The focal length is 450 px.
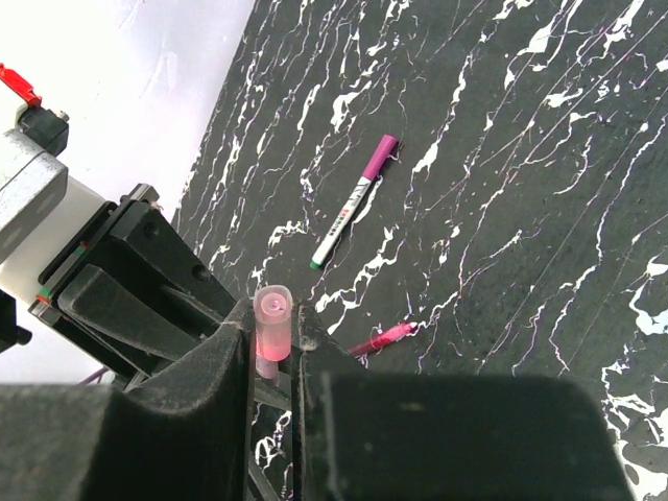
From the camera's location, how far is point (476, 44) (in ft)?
1.186

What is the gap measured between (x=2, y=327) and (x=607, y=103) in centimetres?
39.3

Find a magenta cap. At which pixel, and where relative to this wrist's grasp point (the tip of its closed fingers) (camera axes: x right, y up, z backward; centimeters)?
(380, 158), offset (5.9, 9.9, -25.1)

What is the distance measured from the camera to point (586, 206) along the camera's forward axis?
0.290 m

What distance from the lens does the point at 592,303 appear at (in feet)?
0.915

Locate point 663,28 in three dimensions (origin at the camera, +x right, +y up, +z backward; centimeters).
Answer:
(19.1, 12.9, -27.8)

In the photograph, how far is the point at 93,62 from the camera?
0.559m

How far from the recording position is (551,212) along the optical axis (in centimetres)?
30.3

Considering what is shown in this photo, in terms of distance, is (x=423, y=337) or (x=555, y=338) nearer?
(x=555, y=338)

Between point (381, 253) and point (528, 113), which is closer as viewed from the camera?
point (528, 113)

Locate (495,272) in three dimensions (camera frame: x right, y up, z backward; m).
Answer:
(0.111, -0.016, -0.322)

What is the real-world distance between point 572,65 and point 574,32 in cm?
2.3

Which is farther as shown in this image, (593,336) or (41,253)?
(593,336)

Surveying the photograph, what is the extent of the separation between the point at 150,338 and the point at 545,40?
1.050 ft

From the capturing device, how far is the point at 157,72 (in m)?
0.611

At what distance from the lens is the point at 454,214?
1.153 feet

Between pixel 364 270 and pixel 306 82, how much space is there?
23.3 centimetres

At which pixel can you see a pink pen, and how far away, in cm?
(385, 337), 36.7 cm

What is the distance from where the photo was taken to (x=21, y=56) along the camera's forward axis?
51.0cm
